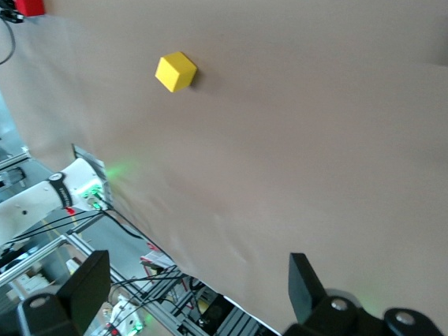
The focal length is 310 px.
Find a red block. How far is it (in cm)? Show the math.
Pixel: (28, 0)
Edges: (16, 5), (42, 1)
Size in pixels = √((42 − 16)² + (5 − 1)²) = 26 px
Real size ≈ 6.5 cm
Distance = focal length × real size / size in pixels = 310 × 6.5 / 26 = 77.5 cm
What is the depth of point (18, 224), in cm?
84.5
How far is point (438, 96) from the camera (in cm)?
36.2
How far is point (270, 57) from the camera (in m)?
0.48
